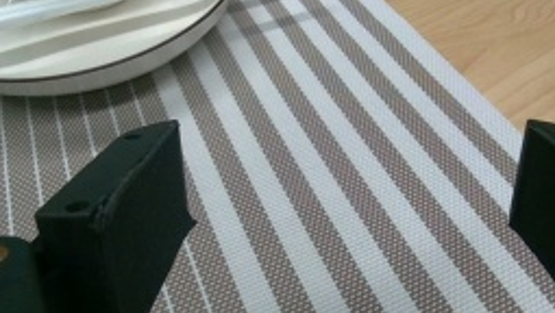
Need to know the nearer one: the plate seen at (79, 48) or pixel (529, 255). Pixel (529, 255), it seems.
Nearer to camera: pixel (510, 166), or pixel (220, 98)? Pretty sure it's pixel (510, 166).
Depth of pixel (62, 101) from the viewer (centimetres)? Pixel (62, 101) sits about 26 centimetres away.
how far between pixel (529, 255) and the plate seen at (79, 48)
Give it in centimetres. Just about 25 centimetres.
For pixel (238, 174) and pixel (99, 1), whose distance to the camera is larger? Farther: pixel (99, 1)
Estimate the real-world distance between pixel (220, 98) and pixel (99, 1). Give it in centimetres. Roughly 8 centimetres.
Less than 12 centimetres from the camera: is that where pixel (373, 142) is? No
